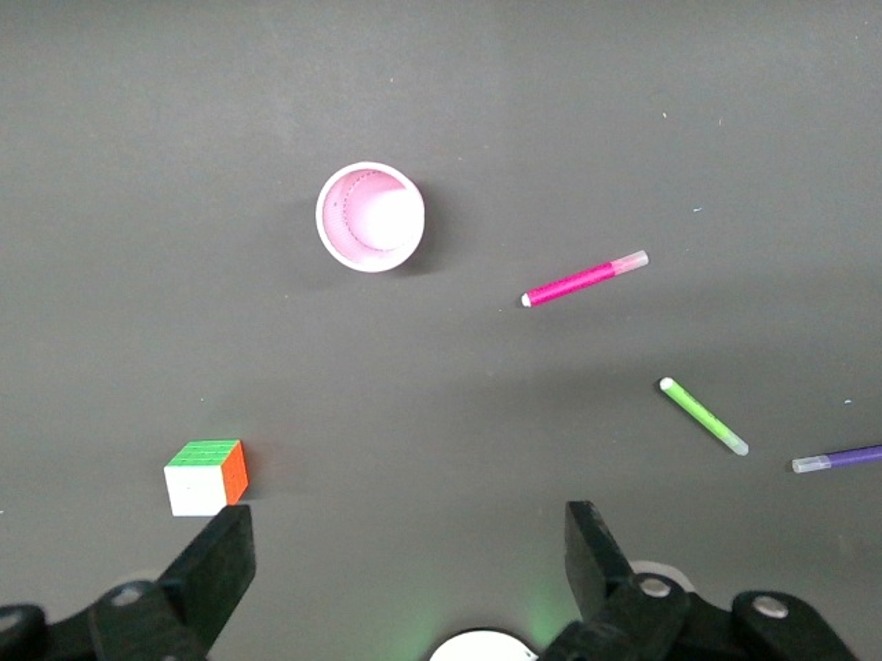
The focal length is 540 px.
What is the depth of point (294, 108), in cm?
51.1
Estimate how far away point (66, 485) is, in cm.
62.8
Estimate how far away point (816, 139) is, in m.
0.517
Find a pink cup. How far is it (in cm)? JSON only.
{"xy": [368, 207], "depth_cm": 53.2}
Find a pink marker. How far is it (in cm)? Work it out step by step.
Position in the image: (616, 267)
Edges: (521, 302), (647, 256)
Apparent size = √((647 - 521)² + (302 - 256)²) = 134 px
Actual size ≈ 13.7 cm
Distance = focal length × actual size / apparent size = 540 × 13.7 / 134 = 55.2 cm
